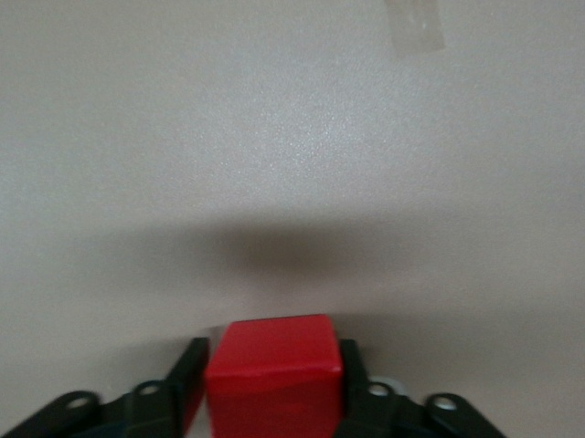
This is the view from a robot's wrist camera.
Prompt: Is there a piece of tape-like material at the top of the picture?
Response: Yes, a pale, see-through strip is stuck to the surface near the top.

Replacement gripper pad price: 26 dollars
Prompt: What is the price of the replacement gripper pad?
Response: The replacement gripper pad costs 26 dollars.

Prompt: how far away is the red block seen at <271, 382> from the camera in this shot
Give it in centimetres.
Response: 12.2

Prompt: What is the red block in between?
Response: It is between the two black fingers of the gripper.

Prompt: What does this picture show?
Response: A black gripper holds a red block in front of a plain, pale grey surface with a strip of tape-like material on it.

